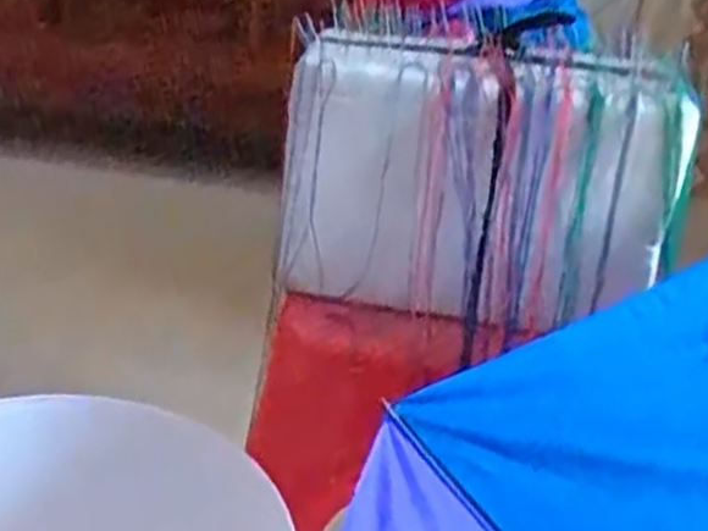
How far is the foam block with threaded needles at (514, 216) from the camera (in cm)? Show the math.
Endpoints: (282, 193), (688, 193)
Actual size ~ 29.0 cm
Apparent size = 688 - 282 = 406 px
Focal length ~ 930 px
Depth = focal length * actual size / apparent size = 930 * 29.0 / 406 = 66.4 cm
